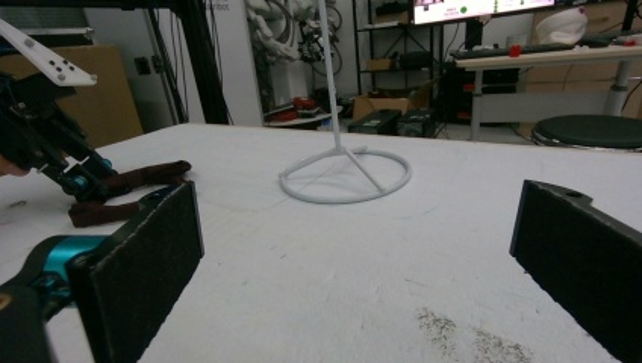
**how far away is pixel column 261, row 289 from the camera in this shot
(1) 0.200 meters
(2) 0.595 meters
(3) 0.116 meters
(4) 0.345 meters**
1

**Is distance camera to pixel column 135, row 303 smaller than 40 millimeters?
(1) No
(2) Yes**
1

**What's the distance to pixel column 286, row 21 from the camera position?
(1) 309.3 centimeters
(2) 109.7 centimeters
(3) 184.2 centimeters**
1

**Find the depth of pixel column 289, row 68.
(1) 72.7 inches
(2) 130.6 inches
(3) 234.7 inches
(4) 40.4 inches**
2

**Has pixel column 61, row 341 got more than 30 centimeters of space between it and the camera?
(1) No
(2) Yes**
1

